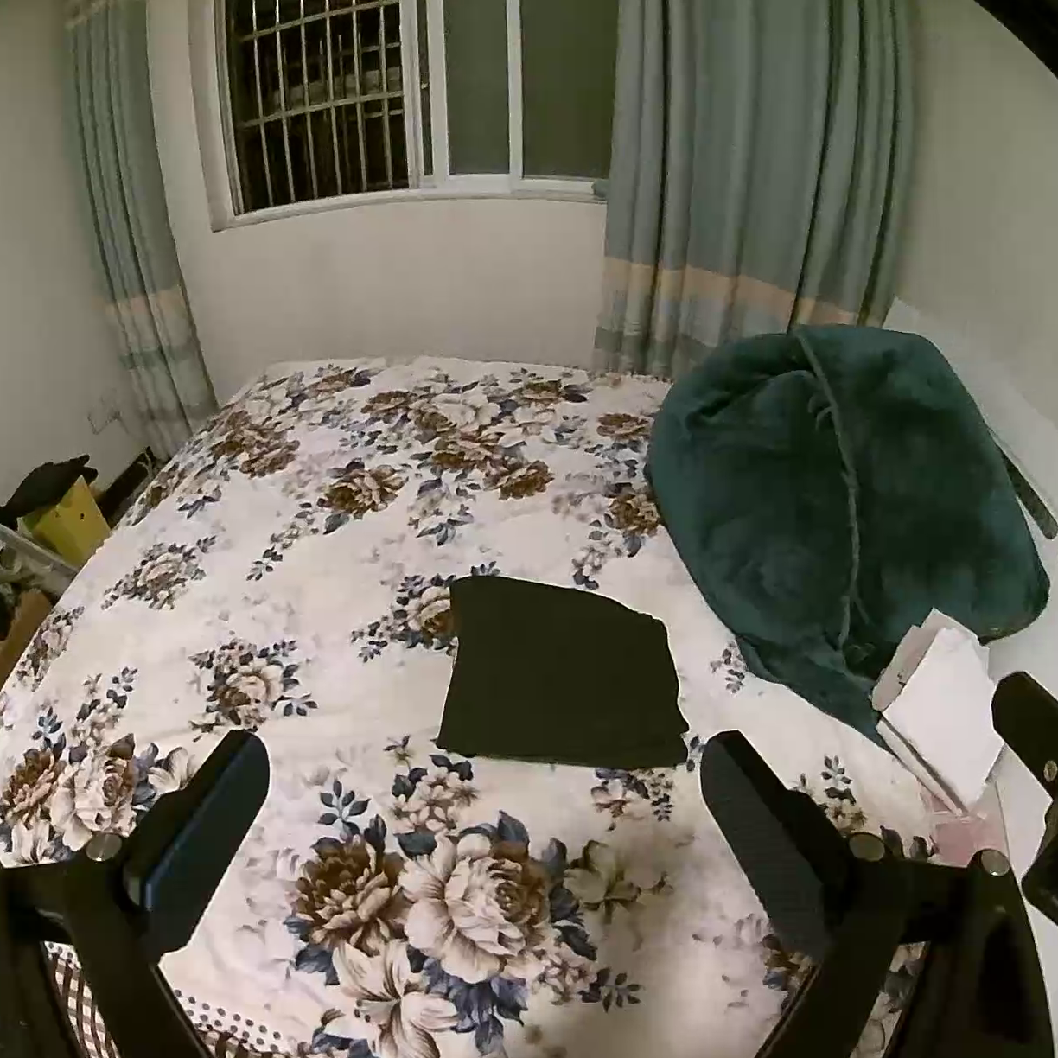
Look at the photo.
Moving sideways, through which edge could the teal garment at 831,481 leave the frame only after the longer trip: right or left? Answer: left
Which of the image's two halves, left or right, should you print if you want the part of the teal garment at 831,481 in the print? Answer: right
